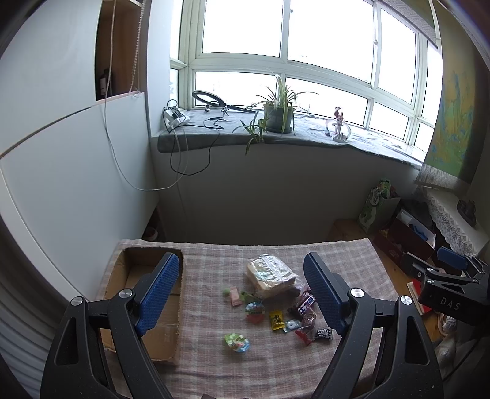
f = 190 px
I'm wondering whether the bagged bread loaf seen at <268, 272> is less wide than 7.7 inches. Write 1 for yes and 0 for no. 1
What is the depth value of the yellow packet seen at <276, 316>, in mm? 343 millimetres
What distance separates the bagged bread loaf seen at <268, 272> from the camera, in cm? 38.3 centimetres
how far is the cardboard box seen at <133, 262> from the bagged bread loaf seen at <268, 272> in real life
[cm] 34.0 centimetres
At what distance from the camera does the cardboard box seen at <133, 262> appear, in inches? 16.4 inches
